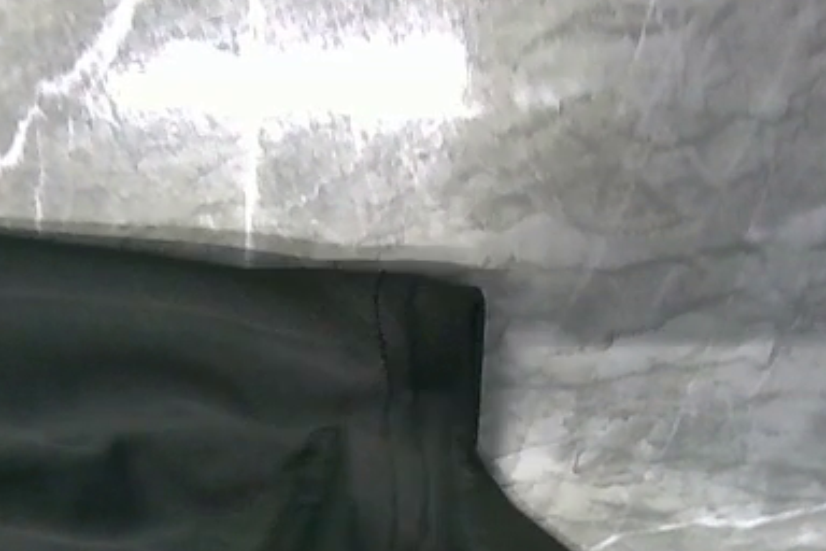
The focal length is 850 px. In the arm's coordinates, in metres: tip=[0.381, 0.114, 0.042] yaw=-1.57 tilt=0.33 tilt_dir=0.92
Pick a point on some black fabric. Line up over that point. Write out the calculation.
Black fabric: at (39, 420)
Where the gripper would land: (428, 361)
Error right in the image ≈ -0.098 m
Error up in the image ≈ -0.037 m
Image right, in the arm's axes = (cos(yaw), sin(yaw)) = (cos(-1.57), sin(-1.57)) = (0.001, -1.000)
Image up, in the arm's axes = (-sin(yaw), cos(yaw)) = (1.000, 0.001)
Move = error right × image right + error up × image up = -0.098 × (0.001, -1.000) + (-0.037) × (1.000, 0.001) = (-0.037, 0.098) m
Target = tip + move = (0.381, 0.114) + (-0.037, 0.098) = (0.344, 0.212) m
Distance to move = √((-0.037)² + 0.098²) = 0.105 m
Lined up to begin with (within 0.02 m)? 0.105 ≥ 0.02, so no
